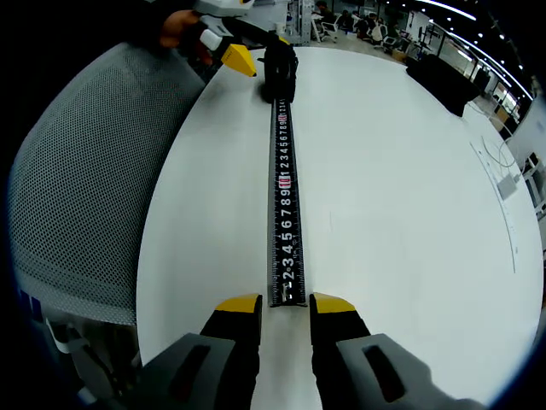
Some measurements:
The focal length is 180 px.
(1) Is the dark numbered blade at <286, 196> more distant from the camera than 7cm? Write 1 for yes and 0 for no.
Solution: 1
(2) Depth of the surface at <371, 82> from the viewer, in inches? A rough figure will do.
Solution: Roughly 11in.
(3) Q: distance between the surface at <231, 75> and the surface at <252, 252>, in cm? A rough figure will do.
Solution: Somewhere around 38cm.
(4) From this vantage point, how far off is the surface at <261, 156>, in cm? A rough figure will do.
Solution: About 19cm from the camera.
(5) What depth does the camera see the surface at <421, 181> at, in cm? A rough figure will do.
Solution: 17cm, roughly.
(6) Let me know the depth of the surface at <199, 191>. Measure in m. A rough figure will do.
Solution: About 0.17m.
